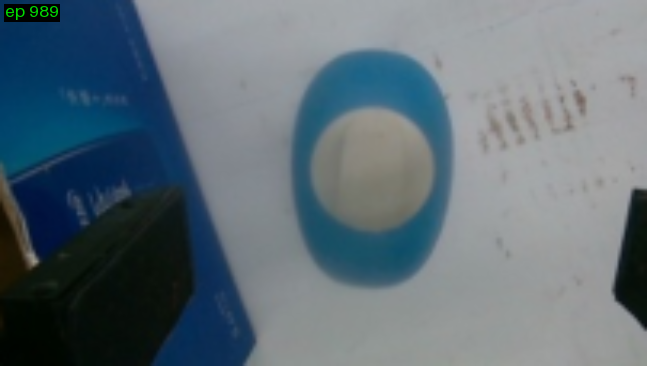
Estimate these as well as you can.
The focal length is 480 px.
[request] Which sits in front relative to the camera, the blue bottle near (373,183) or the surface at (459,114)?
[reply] blue bottle near (373,183)
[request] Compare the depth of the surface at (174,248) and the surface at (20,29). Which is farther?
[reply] surface at (20,29)
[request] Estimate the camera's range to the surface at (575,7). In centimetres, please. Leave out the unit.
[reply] 28.4
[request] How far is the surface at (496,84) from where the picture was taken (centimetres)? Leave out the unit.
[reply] 29.5
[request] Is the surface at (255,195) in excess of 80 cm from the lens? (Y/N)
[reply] N
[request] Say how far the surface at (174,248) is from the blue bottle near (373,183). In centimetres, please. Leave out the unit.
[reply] 5.2
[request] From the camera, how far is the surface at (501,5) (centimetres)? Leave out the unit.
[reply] 28.8
